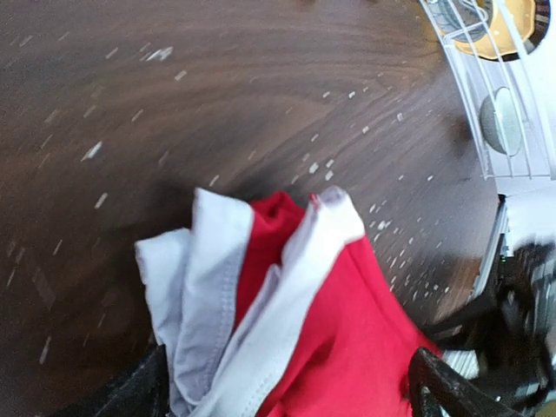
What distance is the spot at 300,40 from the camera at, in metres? I'd say 0.156 m.
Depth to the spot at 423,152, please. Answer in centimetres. The depth is 24.9 cm.
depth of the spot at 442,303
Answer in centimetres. 25.9 cm from the camera.
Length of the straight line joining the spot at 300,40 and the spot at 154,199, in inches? About 5.1 in, straight-line.
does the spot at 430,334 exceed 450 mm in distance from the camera No
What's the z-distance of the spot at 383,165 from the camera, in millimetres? Estimated at 199 mm.
